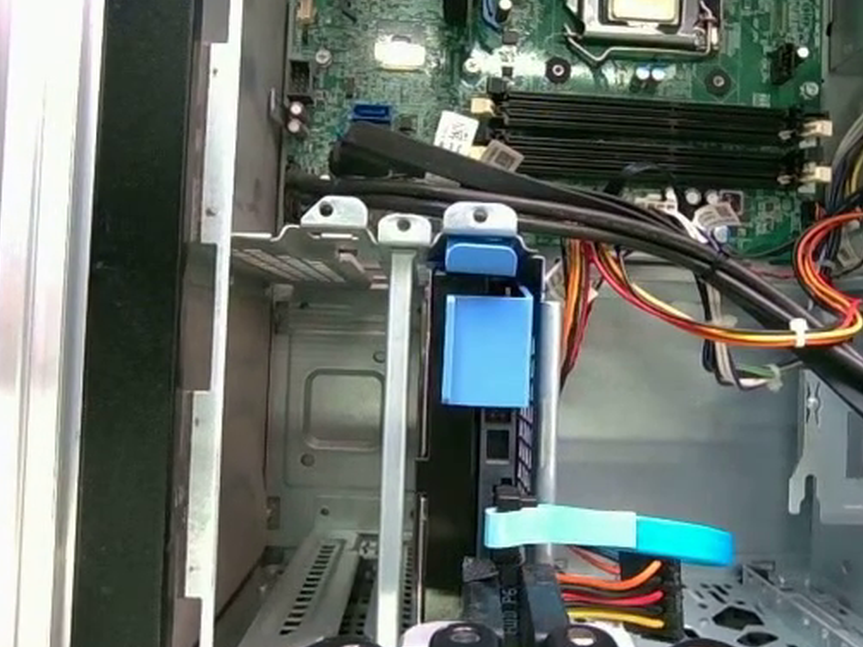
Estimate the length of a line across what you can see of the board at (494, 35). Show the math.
Physical span: about 24.5 cm
Edge pixels: (291, 35), (820, 35)
Span in the image = 820 - 291 = 529 px
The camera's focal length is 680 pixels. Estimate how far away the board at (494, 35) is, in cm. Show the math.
Distance from the camera = focal length * physical span / span in the image = 680 * 24.5 / 529 = 31.5 cm
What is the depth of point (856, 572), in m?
0.281
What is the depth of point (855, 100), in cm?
32.6
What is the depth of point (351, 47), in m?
0.302
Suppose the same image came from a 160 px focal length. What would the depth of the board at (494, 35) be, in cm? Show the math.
Distance from the camera = focal length * physical span / span in the image = 160 * 24.5 / 529 = 7.4 cm
